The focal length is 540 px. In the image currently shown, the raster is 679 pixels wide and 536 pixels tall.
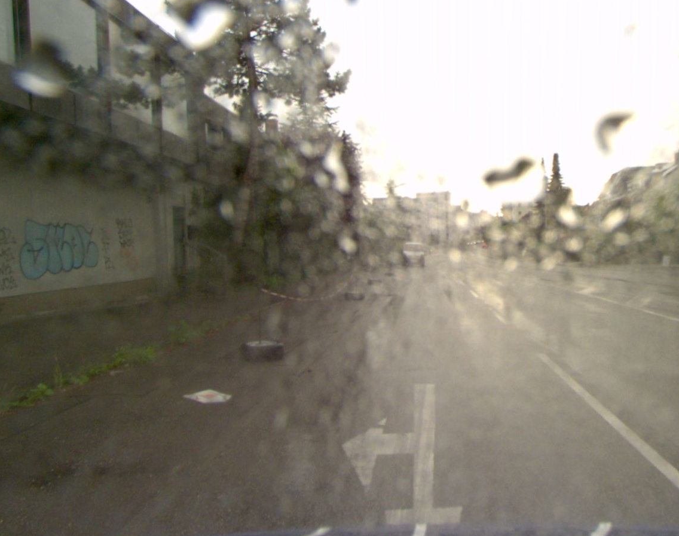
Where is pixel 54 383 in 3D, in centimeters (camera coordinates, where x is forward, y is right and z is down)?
(725, -333, 138)

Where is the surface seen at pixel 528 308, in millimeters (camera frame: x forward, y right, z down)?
(13392, 4935, 1037)

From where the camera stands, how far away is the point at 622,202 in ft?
214

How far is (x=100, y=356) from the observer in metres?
8.84

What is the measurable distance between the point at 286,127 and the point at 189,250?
1283 centimetres

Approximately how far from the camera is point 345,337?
34.4 ft

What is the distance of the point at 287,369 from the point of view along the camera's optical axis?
25.5ft

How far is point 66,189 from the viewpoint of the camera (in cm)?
1380

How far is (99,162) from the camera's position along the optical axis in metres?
13.3

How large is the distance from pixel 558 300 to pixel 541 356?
7523 millimetres

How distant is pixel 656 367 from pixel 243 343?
270 inches

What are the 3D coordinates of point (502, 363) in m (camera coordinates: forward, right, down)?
(7.57, 2.39, 1.36)

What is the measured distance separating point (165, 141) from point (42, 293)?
5.04 meters

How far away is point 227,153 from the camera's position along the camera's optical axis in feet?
66.8

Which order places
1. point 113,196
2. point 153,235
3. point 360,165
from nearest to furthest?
1. point 113,196
2. point 153,235
3. point 360,165

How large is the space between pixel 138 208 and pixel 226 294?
3.52m

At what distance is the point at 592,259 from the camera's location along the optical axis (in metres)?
41.4

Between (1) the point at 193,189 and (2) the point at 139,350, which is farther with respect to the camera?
(1) the point at 193,189

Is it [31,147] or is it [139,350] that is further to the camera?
[31,147]

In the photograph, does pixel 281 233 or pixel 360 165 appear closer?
pixel 281 233

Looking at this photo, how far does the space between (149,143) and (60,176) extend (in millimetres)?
2189

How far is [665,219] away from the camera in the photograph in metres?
36.5

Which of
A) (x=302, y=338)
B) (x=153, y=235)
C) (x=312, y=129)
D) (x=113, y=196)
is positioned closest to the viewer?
(x=302, y=338)
